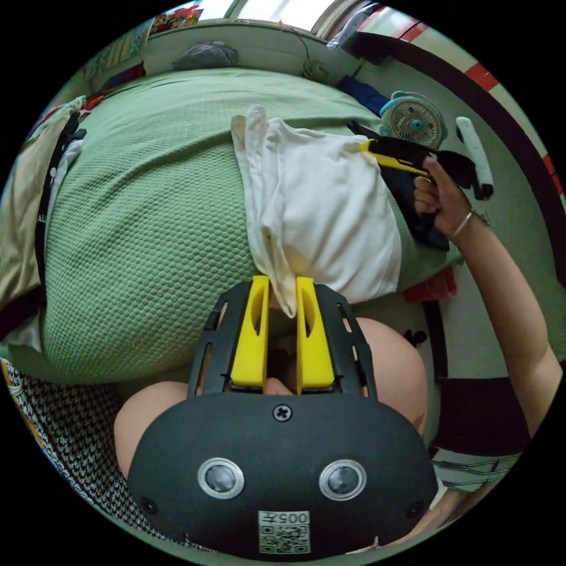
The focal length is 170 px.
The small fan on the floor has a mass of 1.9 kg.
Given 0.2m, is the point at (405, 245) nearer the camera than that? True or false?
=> False
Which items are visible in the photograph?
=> A green-covered bed, a white cloth, other fabric items, a small fan, a person's arm and legs, and black and yellow grippers are visible.
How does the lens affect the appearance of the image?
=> The lens produces a circular fisheye view with curved distortion and black corners.
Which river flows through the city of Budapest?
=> The Danube flows through Budapest.
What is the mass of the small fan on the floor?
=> The small fan has a mass of 1.9 kg.
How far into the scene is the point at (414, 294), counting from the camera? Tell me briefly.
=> I'd say 0.977m.
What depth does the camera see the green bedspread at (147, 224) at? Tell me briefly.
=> The depth is 0.160m.
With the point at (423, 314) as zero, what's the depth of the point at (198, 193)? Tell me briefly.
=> Depth difference is -0.919m.
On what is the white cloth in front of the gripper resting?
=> On the green bedspread
